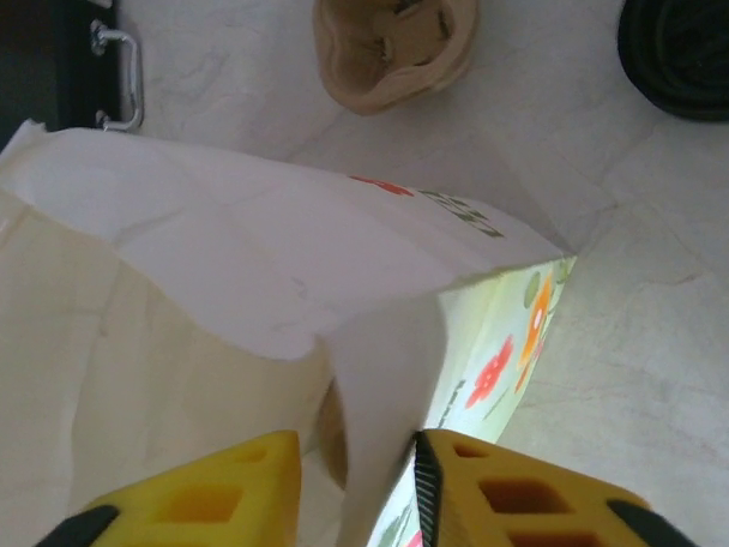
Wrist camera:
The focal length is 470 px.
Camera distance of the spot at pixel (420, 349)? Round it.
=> It's about 9 centimetres away.
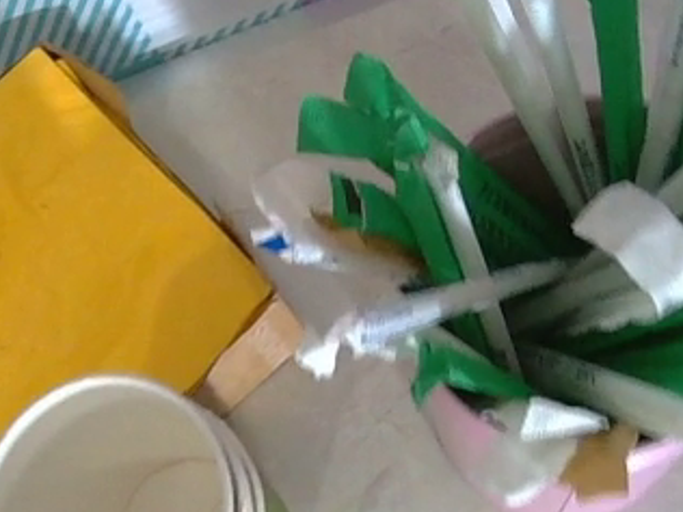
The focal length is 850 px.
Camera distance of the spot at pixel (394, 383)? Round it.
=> It's about 40 centimetres away.
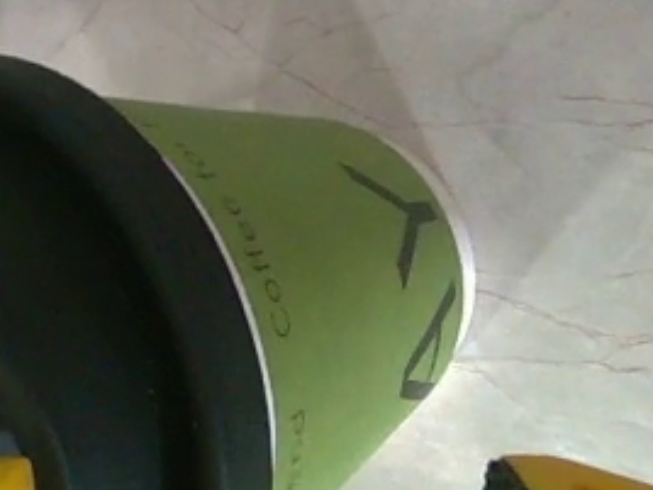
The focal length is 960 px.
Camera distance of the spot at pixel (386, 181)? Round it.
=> It's about 17 centimetres away.
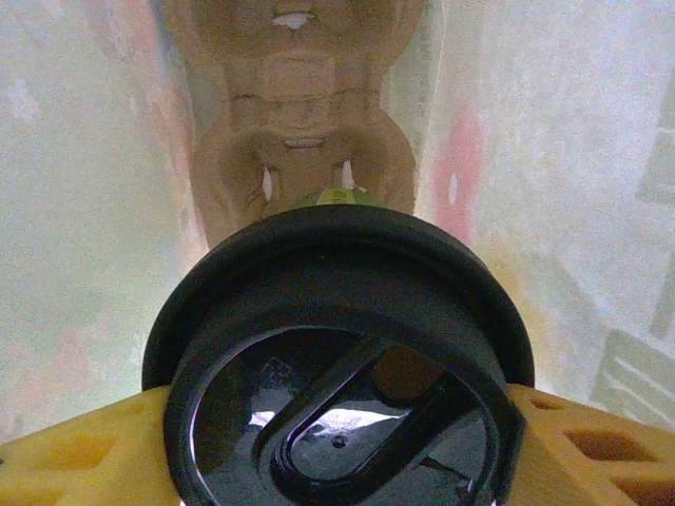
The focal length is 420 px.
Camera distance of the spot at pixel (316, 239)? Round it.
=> It's about 8 centimetres away.
